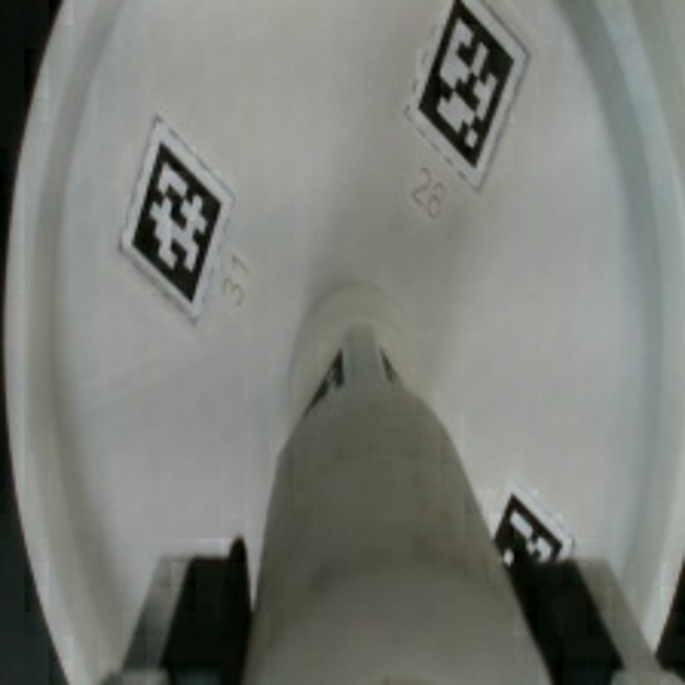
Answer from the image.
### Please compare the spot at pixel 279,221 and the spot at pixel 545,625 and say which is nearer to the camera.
The spot at pixel 545,625.

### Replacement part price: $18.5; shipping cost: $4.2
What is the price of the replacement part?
$18.5

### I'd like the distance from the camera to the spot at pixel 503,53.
0.139 meters.

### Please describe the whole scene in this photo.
A pale, tapered object points away from the camera toward a large, rounded white surface with a raised rim. Black-and-white square markers are fixed to that surface, and two of them have numbers beside them. Dark parts show on both sides at the bottom of the view, and the background at the left edge is dark.

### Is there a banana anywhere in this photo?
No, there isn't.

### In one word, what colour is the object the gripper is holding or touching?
White

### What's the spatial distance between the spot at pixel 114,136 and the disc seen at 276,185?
0.046 meters.

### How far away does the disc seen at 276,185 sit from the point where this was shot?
0.143 meters.

